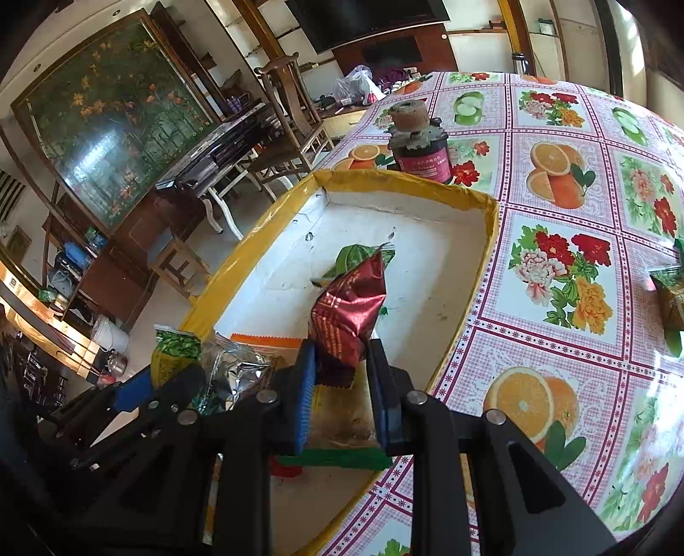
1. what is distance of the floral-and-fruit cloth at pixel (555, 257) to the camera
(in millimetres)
149 mm.
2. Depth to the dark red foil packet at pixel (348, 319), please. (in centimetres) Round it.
Somewhere near 11 cm.
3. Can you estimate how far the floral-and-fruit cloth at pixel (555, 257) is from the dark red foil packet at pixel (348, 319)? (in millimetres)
Estimated: 167 mm.
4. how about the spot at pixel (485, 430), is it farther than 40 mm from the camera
yep
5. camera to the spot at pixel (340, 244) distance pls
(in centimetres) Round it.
Roughly 24 cm from the viewpoint.
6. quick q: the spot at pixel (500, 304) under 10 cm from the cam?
nope
